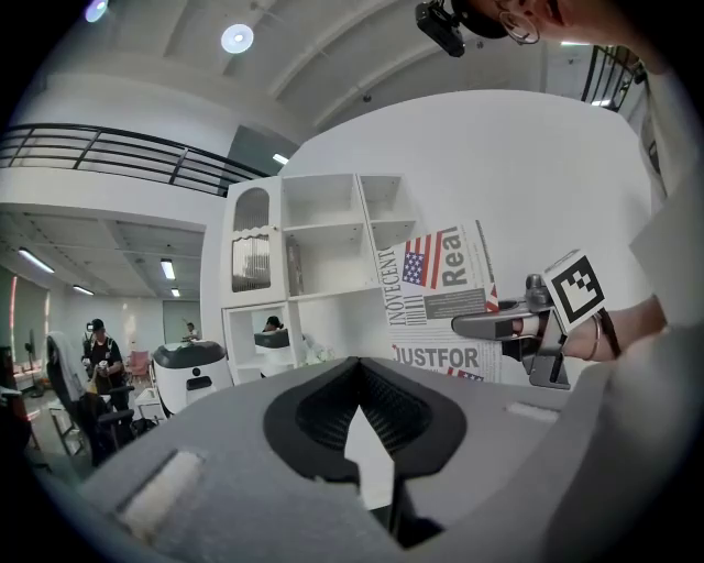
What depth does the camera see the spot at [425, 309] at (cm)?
around 25.3 cm
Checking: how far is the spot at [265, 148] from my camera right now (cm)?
around 286.4 cm
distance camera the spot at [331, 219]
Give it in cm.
around 101.9 cm
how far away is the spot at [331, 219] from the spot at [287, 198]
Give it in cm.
around 30.1 cm
